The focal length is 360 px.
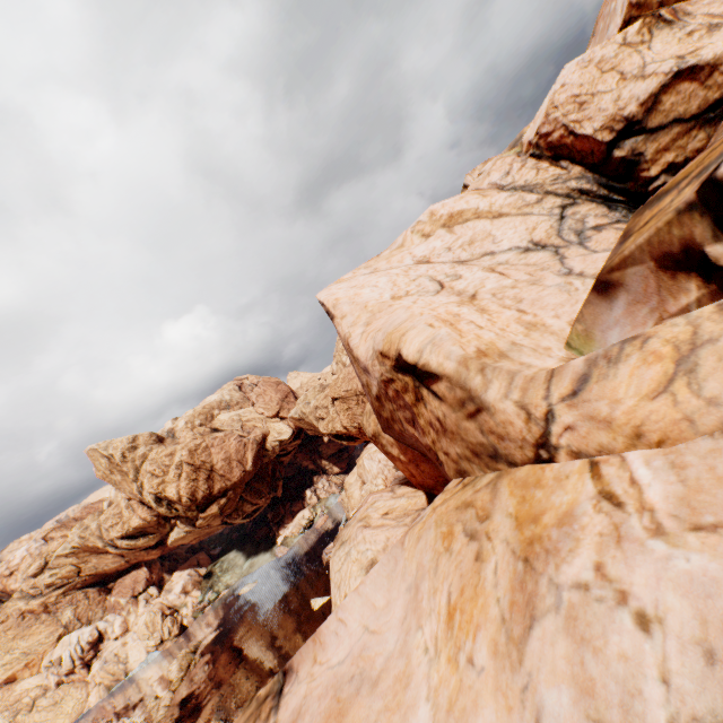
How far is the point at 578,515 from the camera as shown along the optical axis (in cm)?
532

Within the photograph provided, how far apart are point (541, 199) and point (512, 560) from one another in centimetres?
1618

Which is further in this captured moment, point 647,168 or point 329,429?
point 329,429

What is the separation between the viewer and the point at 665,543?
414cm

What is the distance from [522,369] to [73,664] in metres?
117

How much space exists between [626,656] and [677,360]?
13.2ft

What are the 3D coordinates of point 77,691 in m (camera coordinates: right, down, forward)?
(-60.96, 70.90, 77.56)

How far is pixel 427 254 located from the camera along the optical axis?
16.6 meters

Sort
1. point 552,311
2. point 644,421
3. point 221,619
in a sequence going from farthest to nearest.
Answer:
point 221,619 > point 552,311 > point 644,421

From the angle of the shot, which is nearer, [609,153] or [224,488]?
[609,153]

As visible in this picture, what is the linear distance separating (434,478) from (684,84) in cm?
1986

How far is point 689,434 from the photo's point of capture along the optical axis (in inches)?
196

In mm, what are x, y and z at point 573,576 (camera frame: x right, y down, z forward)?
(2744, 2788, 4684)

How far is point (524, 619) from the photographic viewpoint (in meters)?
4.88

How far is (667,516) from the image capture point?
4375 millimetres

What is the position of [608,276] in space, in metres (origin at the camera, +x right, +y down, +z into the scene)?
(5.16, -1.78, 7.55)

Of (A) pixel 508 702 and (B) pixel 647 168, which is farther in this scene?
(B) pixel 647 168

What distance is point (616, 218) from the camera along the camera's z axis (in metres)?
14.9

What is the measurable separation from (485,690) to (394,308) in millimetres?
9655

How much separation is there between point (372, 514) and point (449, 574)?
61.6 feet

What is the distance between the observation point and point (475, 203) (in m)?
17.3

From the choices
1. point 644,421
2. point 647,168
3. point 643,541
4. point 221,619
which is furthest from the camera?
point 221,619

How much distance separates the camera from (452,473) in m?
9.70
